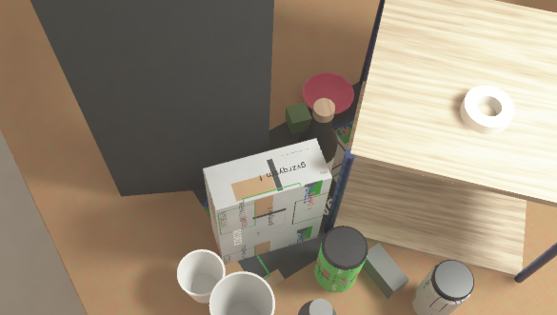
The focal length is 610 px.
What is the distance between the camera and the spot at [122, 190], in m? A rough figure will do. Number only. 1.00
The cup at [200, 274] — depth, in m? A rough figure will do. Number only. 0.95
depth check: the spot at [379, 196] beyond the can at [340, 258]? (Y/N) Y
hey which is further back, the spot at [178, 148] or the block at [297, 117] block at [297, 117]
